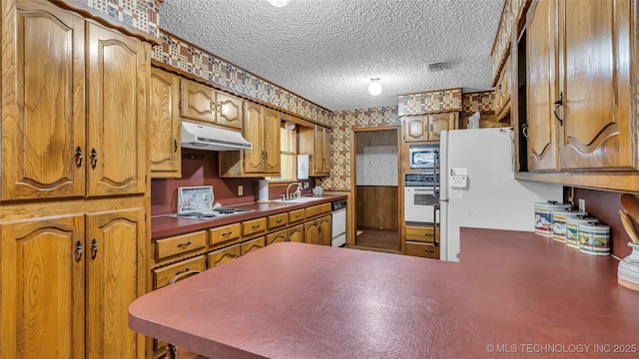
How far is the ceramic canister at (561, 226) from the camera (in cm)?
168.3
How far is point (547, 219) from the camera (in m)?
1.859
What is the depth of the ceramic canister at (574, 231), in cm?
152.1
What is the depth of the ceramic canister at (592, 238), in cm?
138.3
